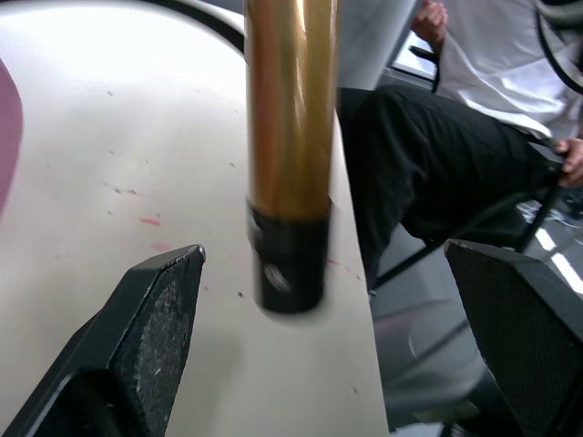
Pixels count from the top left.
I'd like the distance from the camera to the point at x=168, y=116. Give it in mm. Tell me briefly.
=> The point at x=168, y=116 sits about 270 mm away.
camera-to-point at x=149, y=99 minus camera-to-point at x=253, y=141? Give it in mm. Tell me briefly.
=> Estimated 193 mm.
Ranking the point at x=450, y=388 and the point at x=185, y=291 by distance from the camera, which comes out farther? Tell me briefly.
=> The point at x=450, y=388.
